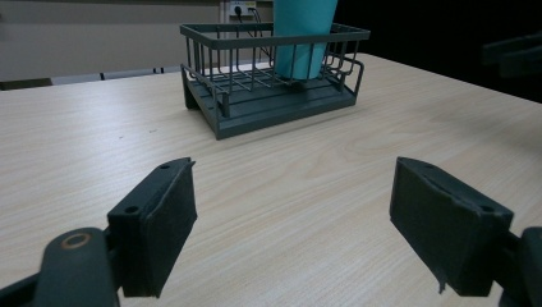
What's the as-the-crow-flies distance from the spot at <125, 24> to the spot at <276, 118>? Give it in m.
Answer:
1.44 m
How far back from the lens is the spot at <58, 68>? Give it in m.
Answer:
1.34 m
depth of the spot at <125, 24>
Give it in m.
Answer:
1.41 m
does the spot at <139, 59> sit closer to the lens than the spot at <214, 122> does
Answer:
no
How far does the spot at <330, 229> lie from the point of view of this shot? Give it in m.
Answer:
0.21 m
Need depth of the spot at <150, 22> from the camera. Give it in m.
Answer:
1.46 m
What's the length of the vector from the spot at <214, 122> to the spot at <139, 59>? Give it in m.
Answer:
1.47 m
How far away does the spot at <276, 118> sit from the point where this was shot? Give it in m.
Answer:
0.34 m
